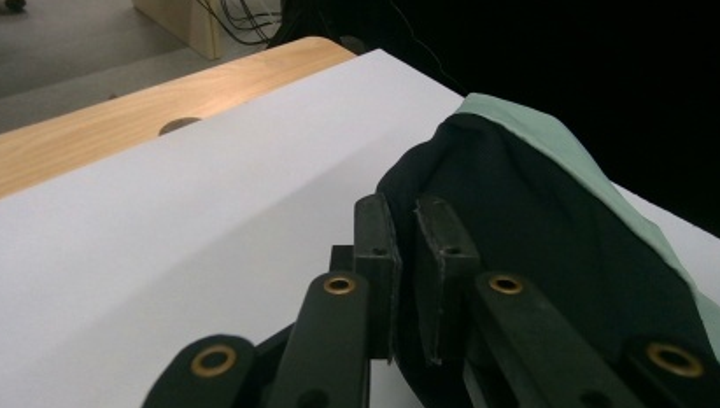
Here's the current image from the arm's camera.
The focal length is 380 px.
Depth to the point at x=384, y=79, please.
About 42.2 centimeters from the camera.
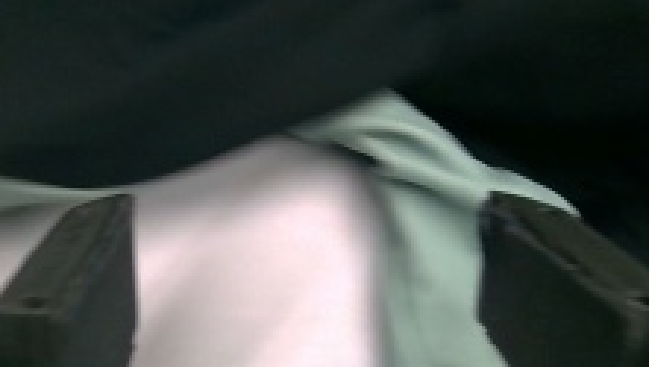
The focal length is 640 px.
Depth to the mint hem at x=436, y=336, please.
About 13.7 centimeters from the camera.
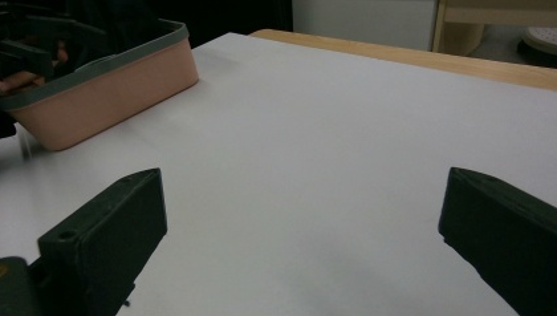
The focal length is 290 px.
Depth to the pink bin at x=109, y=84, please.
About 38.7 centimeters from the camera.
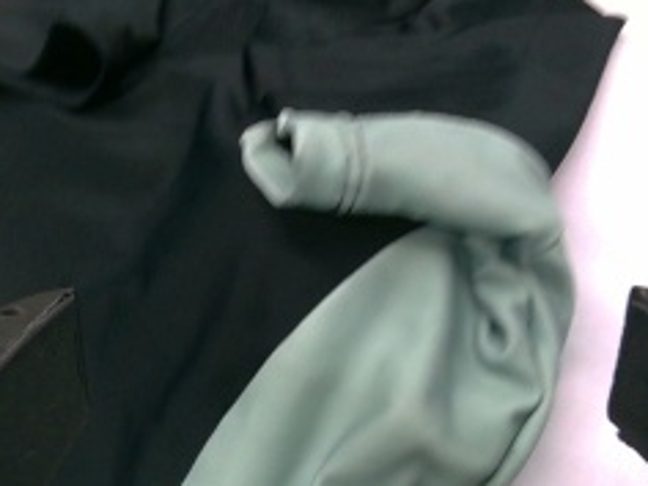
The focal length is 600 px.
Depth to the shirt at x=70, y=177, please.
About 20.8 centimeters from the camera.
